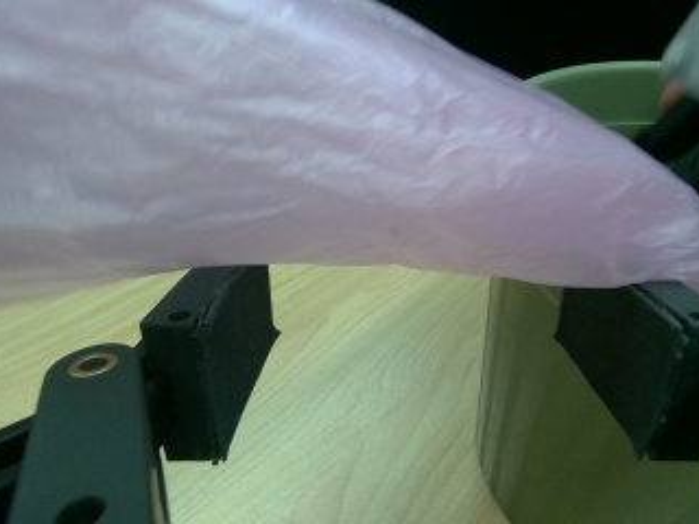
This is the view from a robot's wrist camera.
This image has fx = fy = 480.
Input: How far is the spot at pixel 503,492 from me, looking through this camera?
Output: about 247mm
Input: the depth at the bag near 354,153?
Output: about 91mm
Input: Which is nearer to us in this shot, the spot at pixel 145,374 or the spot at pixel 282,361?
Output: the spot at pixel 145,374
